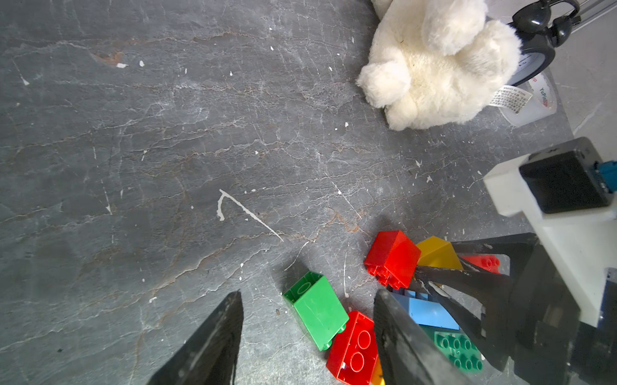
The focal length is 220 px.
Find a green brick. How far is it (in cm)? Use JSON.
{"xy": [317, 310], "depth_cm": 16.5}
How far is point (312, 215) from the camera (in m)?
0.21
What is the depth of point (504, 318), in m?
0.15
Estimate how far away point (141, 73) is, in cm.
18.5
